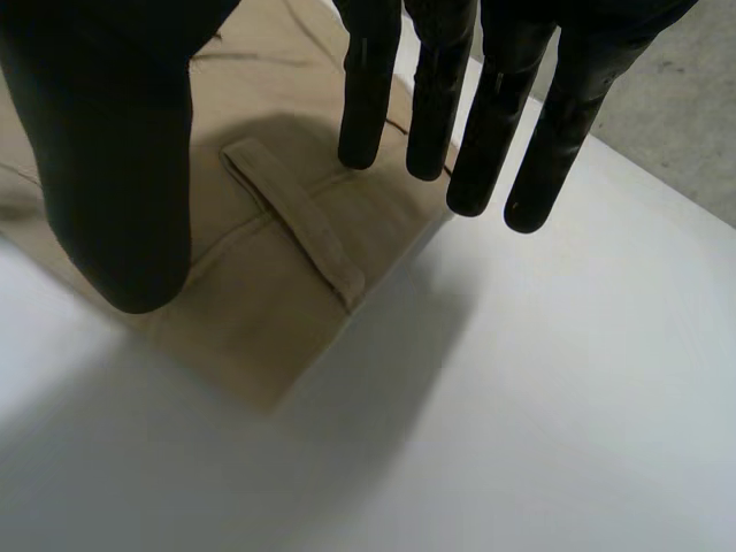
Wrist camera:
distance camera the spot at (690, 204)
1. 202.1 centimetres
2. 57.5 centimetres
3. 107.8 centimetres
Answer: 2
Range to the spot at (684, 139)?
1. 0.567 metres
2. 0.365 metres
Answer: 1
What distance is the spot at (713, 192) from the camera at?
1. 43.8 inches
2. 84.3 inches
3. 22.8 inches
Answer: 3
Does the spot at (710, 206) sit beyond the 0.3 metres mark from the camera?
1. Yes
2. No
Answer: 1
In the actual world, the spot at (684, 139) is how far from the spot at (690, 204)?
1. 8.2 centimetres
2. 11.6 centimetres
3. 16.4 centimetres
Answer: 1
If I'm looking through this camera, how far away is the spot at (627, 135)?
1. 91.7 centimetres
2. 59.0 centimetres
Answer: 2
